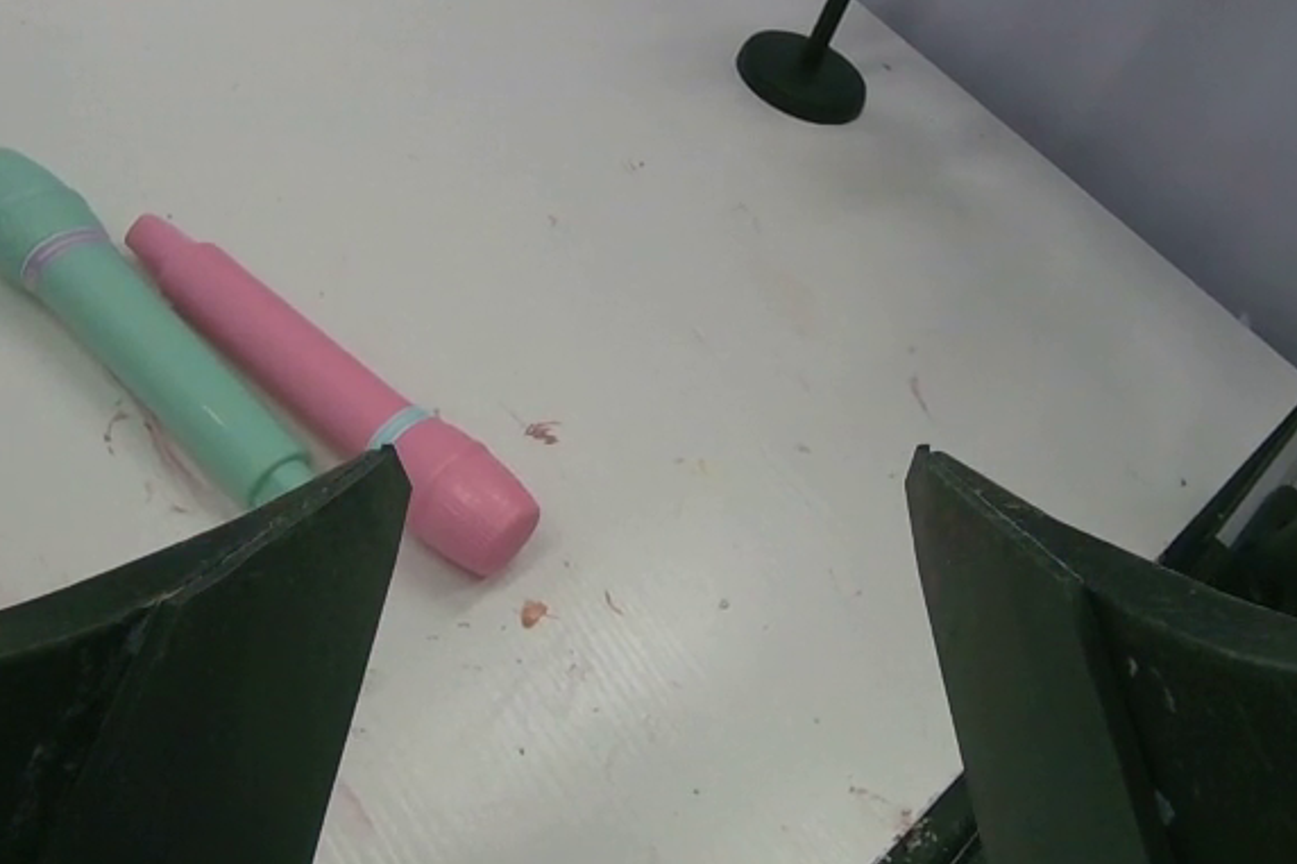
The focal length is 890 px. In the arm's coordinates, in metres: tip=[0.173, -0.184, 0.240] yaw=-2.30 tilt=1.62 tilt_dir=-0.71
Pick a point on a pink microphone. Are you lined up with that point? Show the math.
Pink microphone: pixel (472, 511)
Going straight down, the gripper lands at: (477, 841)
Error right in the image ≈ -0.024 m
Error up in the image ≈ 0.105 m
Image right, in the arm's axes = (cos(yaw), sin(yaw)) = (cos(-2.30), sin(-2.30)) = (-0.666, -0.746)
Image up, in the arm's axes = (-sin(yaw), cos(yaw)) = (0.746, -0.666)
Move = error right × image right + error up × image up = -0.024 × (-0.666, -0.746) + 0.105 × (0.746, -0.666) = (0.094, -0.052) m
Target = tip + move = (0.173, -0.184) + (0.094, -0.052) = (0.267, -0.236) m
Distance to move = √(0.094² + (-0.052)²) = 0.107 m
Lined up (within 0.02 m)? 0.107 ≥ 0.02, so no
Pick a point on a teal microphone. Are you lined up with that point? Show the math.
Teal microphone: pixel (39, 236)
Going straight down, the gripper lands at: (477, 841)
Error right in the image ≈ -0.218 m
Error up in the image ≈ 0.198 m
Image right, in the arm's axes = (cos(yaw), sin(yaw)) = (cos(-2.30), sin(-2.30)) = (-0.666, -0.746)
Image up, in the arm's axes = (-sin(yaw), cos(yaw)) = (0.746, -0.666)
Move = error right × image right + error up × image up = -0.218 × (-0.666, -0.746) + 0.198 × (0.746, -0.666) = (0.293, 0.031) m
Target = tip + move = (0.173, -0.184) + (0.293, 0.031) = (0.466, -0.153) m
Distance to move = √(0.293² + 0.031²) = 0.295 m
Lined up (within 0.02 m)? 0.295 ≥ 0.02, so no
